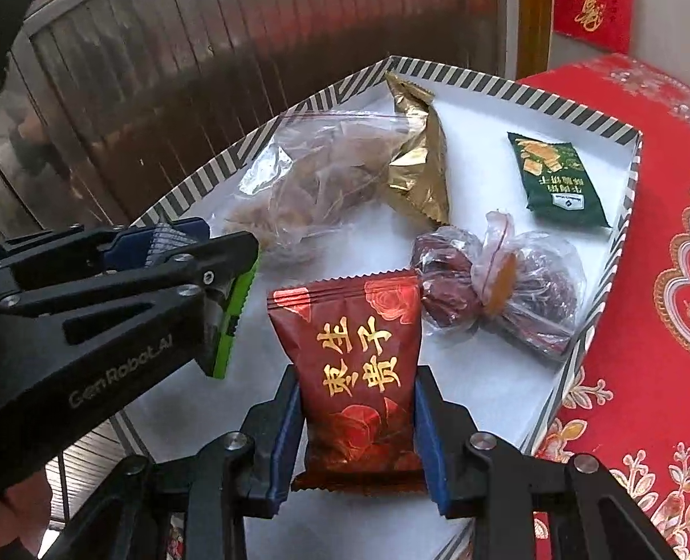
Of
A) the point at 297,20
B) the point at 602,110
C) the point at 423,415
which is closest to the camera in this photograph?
the point at 423,415

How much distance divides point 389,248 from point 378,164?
47 mm

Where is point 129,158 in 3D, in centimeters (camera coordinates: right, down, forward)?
(-24.5, -13.7, 32.6)

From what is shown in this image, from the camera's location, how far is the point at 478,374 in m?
0.13

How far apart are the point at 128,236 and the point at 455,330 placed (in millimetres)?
147

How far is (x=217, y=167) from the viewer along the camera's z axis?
0.682 feet

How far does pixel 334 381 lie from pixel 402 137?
148mm

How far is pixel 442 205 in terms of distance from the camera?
6.52 inches

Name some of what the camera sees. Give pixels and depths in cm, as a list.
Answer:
- dark green packet (560, 183): 17.5 cm
- red packet (356, 371): 10.3 cm

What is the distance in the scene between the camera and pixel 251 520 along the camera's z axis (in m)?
0.11

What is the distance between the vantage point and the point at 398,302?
114mm

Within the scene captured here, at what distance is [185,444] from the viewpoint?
0.14m

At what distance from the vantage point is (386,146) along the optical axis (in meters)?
0.19

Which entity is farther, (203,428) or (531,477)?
(203,428)

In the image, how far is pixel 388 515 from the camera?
10.7 cm

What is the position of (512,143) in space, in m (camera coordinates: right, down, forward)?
(0.115, -0.095, 0.211)

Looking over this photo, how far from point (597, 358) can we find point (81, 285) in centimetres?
19.7

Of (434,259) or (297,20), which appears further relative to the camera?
(297,20)
